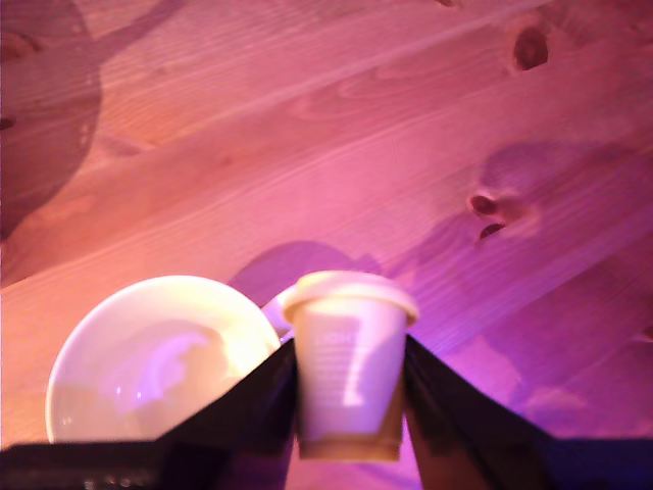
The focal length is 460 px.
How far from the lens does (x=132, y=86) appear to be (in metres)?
0.286

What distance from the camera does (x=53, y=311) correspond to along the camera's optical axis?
237 mm

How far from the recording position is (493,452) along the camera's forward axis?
72 mm

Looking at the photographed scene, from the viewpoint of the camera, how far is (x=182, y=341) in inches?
8.56

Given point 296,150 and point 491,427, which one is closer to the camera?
point 491,427

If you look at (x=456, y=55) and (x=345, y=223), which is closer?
(x=345, y=223)

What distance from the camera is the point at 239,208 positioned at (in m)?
0.268

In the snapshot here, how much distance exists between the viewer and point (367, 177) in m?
0.285

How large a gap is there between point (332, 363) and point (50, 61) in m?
0.285

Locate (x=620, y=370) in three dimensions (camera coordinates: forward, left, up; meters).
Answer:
(0.262, -0.166, -0.071)

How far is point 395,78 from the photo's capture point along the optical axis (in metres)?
0.312

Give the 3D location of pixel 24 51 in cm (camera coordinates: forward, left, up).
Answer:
(28.4, 18.4, 11.9)

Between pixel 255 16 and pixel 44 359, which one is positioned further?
pixel 255 16

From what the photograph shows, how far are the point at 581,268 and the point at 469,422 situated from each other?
0.769 feet

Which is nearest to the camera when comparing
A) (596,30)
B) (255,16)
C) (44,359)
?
(44,359)

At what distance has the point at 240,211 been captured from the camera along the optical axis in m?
0.267

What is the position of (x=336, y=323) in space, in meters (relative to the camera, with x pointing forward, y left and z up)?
(0.103, -0.002, -0.017)

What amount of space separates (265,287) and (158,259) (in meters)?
0.060

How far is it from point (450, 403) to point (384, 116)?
239mm

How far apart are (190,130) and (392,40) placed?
153 mm

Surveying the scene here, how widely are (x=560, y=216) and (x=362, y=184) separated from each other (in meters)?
0.126

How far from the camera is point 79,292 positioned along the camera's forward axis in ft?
0.794

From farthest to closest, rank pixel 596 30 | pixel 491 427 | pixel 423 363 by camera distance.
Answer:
pixel 596 30 > pixel 423 363 > pixel 491 427
